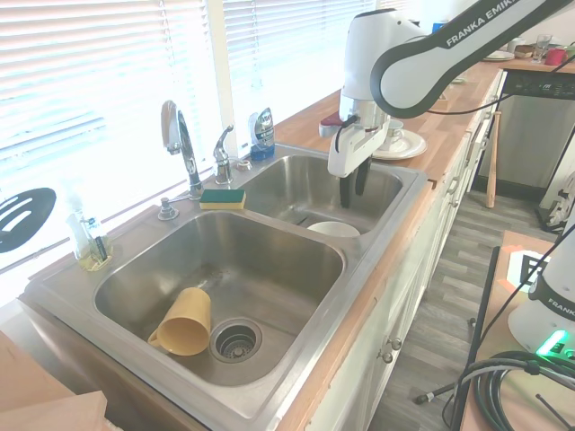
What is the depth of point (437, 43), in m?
0.45
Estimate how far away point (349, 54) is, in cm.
58.8
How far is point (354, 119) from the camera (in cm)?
62.5
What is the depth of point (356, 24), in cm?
56.3
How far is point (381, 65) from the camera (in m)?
0.50
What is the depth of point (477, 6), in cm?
42.7
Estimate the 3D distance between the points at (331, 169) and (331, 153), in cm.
2.8
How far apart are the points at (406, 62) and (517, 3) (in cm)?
13.0
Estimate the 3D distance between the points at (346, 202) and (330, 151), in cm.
14.2
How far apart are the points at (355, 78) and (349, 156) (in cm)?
13.0
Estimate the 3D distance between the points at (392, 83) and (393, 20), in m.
0.13
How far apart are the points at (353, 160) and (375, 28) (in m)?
0.21
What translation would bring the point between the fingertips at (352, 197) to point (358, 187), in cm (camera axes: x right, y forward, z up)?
1.5, 1.8, 2.5
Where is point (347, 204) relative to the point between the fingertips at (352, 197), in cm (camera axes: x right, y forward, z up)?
-1.7, -3.3, -1.5
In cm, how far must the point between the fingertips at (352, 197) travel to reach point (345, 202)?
4.1
